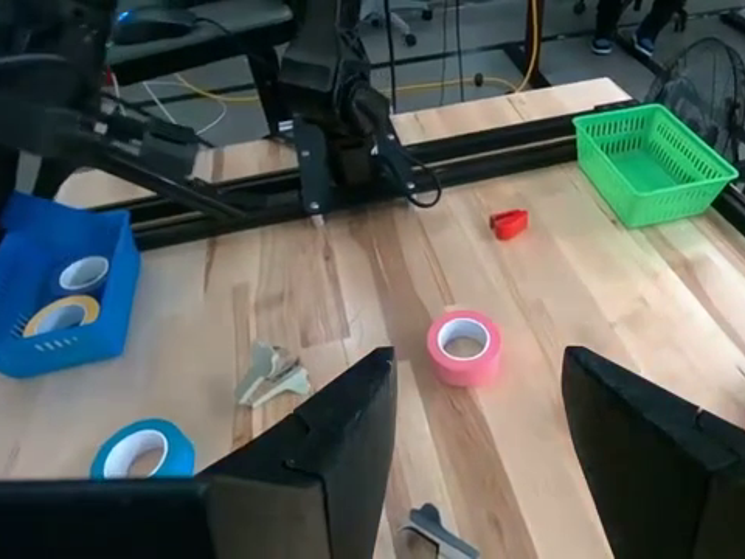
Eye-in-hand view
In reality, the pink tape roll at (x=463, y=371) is 6 cm wide.
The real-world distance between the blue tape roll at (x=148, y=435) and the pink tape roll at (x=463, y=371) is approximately 24 cm.
